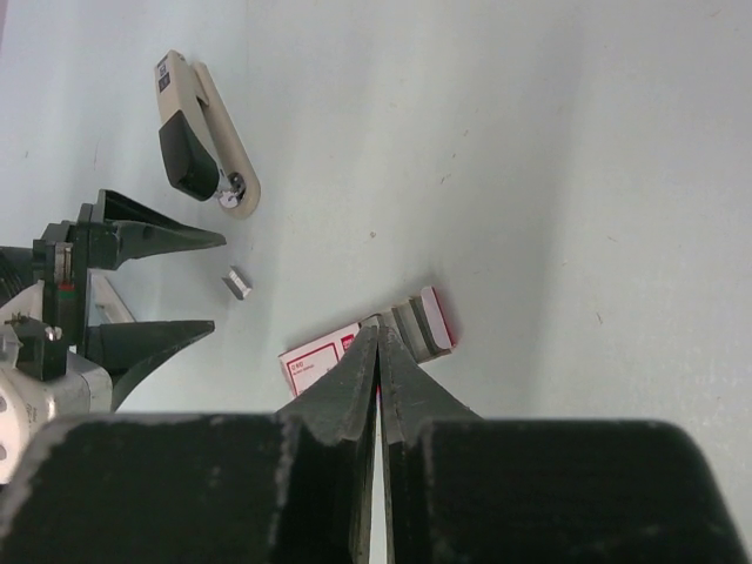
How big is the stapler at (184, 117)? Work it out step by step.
Actual size ≈ 14.1 cm
Edge pixels: (159, 62), (230, 215)
Apparent size = √((230 - 159)² + (215 - 62)²) = 169 px
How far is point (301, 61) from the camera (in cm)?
34.5
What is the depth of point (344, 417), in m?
0.077
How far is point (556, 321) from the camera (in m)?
0.245
